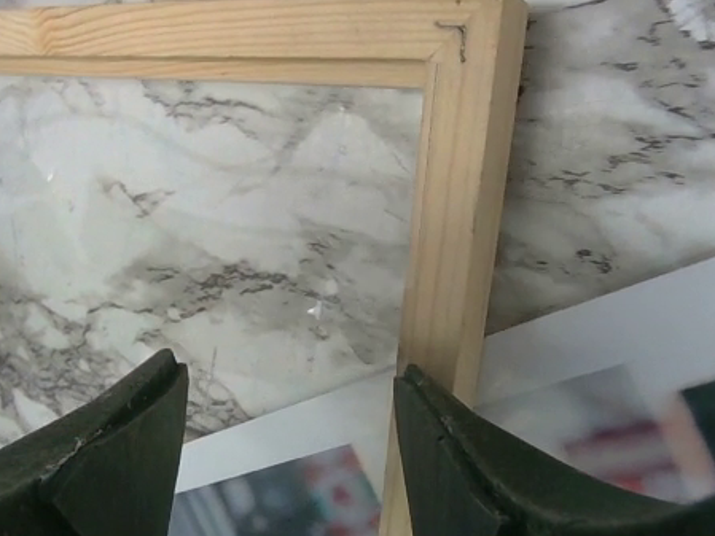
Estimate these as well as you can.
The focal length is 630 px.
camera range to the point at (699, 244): 0.141 metres.
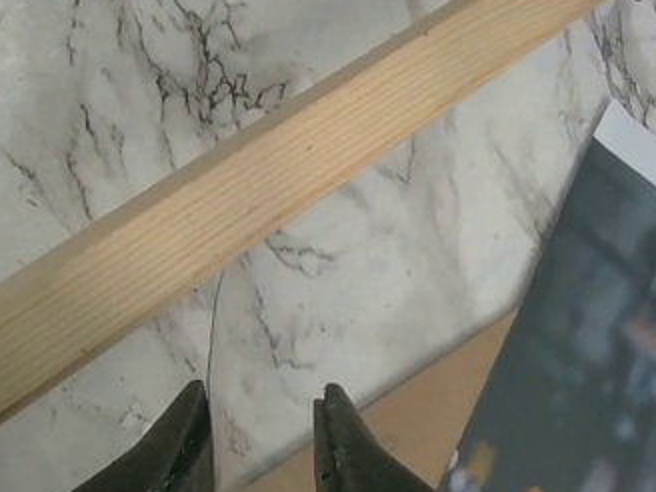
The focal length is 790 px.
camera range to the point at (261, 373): 0.217 metres.
